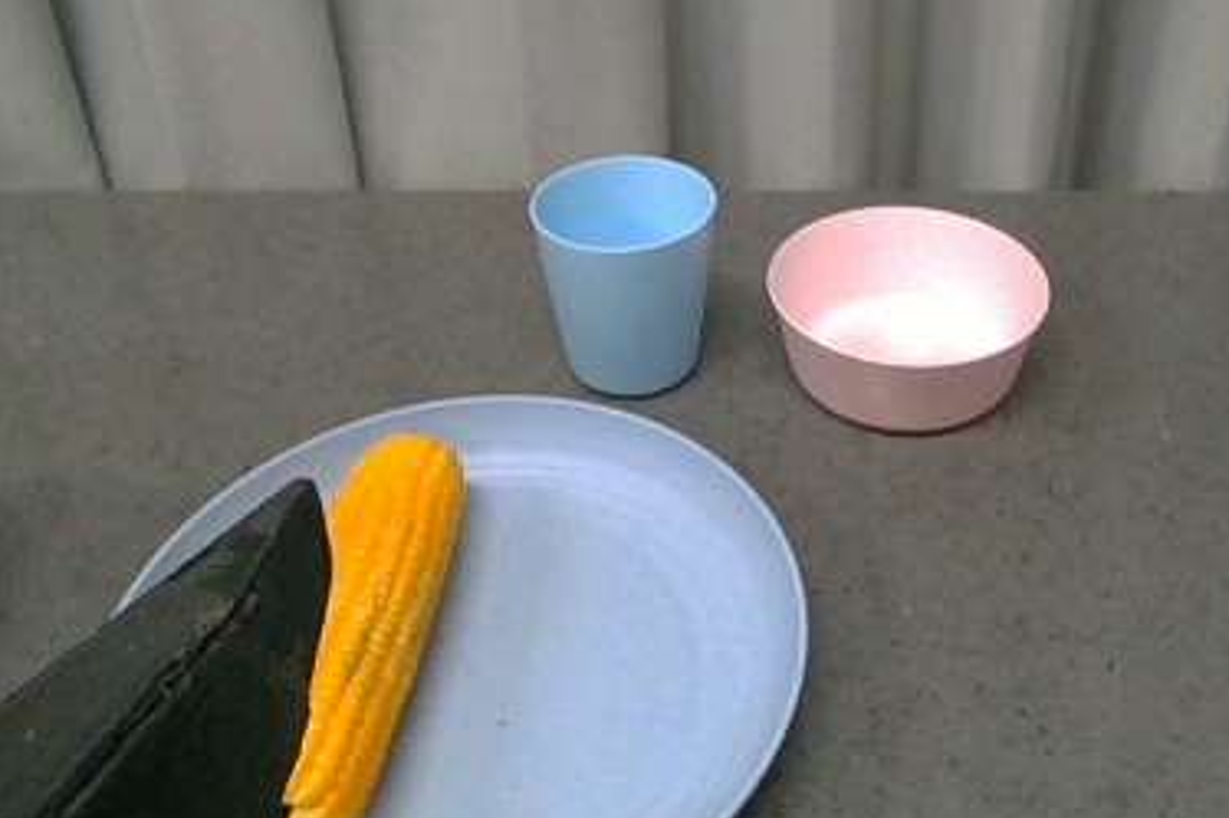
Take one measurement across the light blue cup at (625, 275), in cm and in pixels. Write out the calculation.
Actual span ≈ 6.4 cm
Endpoints: (547, 275), (704, 275)
Span in pixels = 704 − 547 = 157 px
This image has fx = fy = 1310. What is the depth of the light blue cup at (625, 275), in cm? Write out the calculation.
Depth = focal length × actual span / span in pixels = 1310 × 6.4 / 157 = 53.4 cm
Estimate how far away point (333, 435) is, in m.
0.492
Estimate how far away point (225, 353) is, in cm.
58.9
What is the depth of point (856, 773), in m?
0.399
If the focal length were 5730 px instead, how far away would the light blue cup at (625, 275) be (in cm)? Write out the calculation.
Depth = focal length × actual span / span in pixels = 5730 × 6.4 / 157 = 233.6 cm
